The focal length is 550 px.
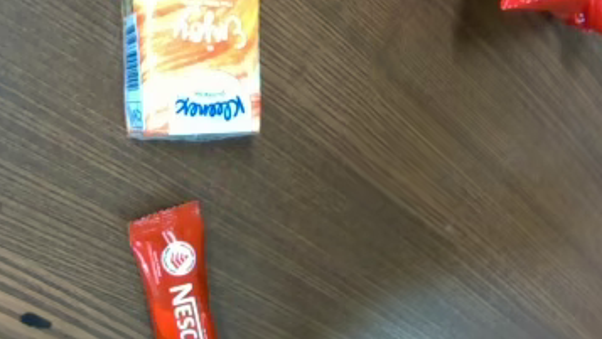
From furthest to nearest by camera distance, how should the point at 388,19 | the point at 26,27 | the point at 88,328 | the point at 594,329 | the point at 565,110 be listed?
the point at 594,329, the point at 565,110, the point at 388,19, the point at 88,328, the point at 26,27

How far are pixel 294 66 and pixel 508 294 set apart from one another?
0.215 m

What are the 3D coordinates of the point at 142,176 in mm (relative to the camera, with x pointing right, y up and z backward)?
(-70, -3, -235)

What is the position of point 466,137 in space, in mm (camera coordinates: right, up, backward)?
(96, 18, -336)

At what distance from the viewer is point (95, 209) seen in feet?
0.740

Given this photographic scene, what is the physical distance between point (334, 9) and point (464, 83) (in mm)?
97

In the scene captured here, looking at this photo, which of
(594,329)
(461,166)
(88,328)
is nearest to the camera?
(88,328)

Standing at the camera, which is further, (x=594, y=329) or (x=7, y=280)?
(x=594, y=329)

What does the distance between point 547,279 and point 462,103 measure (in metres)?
0.146

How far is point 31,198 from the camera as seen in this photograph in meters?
0.211

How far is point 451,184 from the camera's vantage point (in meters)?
0.333

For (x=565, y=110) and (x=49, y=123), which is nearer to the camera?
(x=49, y=123)

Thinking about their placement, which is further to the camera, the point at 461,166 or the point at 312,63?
the point at 461,166

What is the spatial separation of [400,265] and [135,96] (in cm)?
18.2

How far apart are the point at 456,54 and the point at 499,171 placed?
0.263ft

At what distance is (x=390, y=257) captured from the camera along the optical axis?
31.4 cm

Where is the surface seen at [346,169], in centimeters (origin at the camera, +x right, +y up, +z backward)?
(2.3, 0.0, -29.3)

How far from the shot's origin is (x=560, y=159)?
382mm

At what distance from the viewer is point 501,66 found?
345 millimetres

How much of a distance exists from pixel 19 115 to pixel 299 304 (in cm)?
16.4

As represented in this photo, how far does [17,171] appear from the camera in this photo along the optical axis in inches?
8.19

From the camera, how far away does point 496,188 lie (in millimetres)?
354

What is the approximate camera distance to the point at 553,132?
0.376 meters
